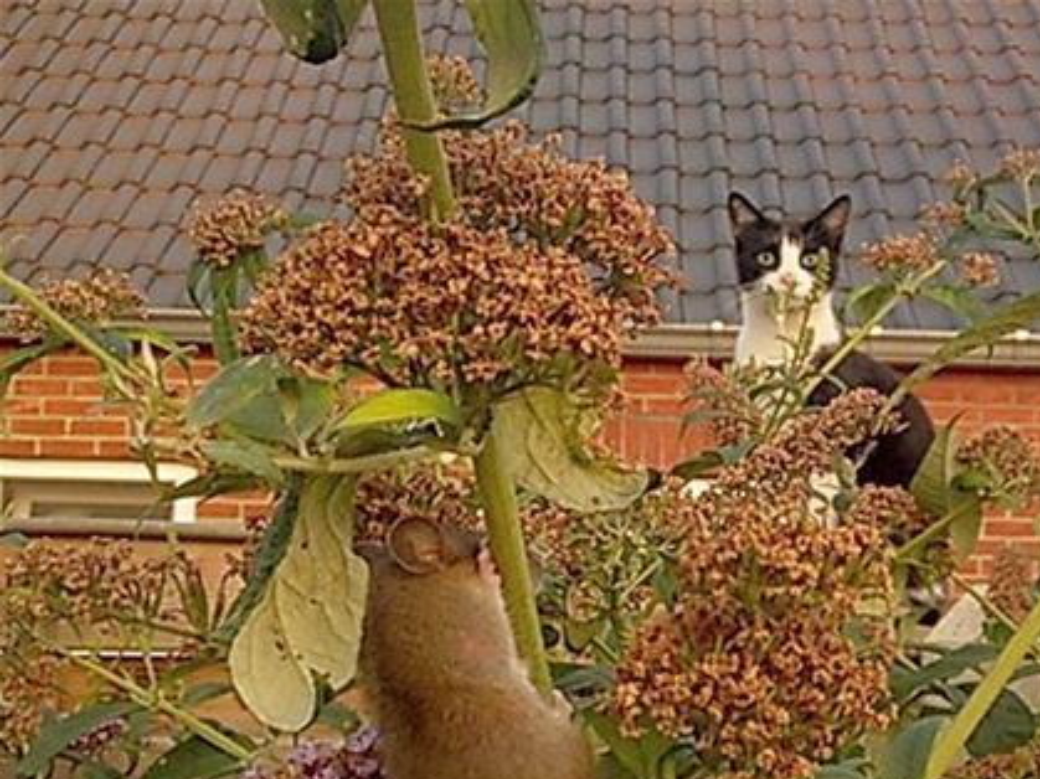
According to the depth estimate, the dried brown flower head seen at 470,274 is 77 centimeters from the camera.
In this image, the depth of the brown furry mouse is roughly 80 centimeters.
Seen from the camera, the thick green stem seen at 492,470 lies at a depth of 81 centimeters.
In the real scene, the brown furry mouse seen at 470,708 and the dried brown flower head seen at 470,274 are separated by 10 centimeters, point to point.
